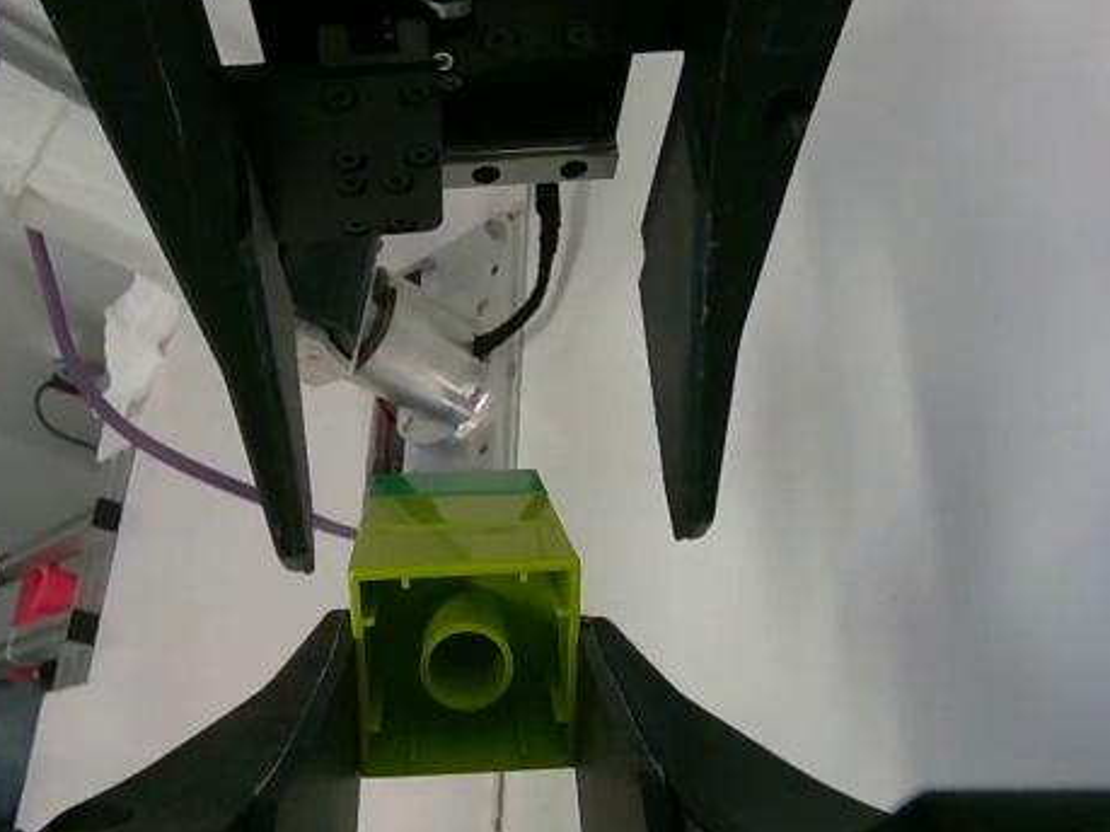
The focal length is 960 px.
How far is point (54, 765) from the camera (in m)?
0.837
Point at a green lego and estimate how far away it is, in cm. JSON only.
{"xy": [463, 572], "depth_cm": 12.8}
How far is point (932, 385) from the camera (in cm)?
36.5
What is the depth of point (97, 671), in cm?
83.0
